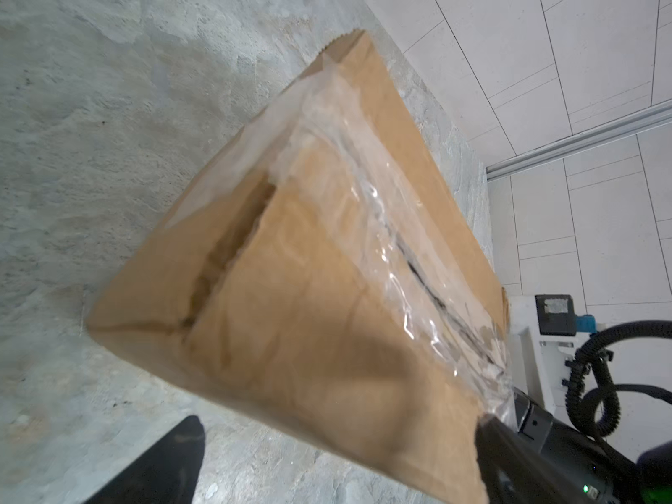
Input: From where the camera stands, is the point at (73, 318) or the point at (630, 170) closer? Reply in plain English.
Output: Looks like the point at (73, 318).
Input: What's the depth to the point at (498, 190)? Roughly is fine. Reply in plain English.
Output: 33 inches, roughly.
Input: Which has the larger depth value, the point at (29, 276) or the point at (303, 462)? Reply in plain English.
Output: The point at (303, 462) sits farther back.
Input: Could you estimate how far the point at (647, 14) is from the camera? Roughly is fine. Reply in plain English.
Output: Roughly 19 inches from the viewpoint.
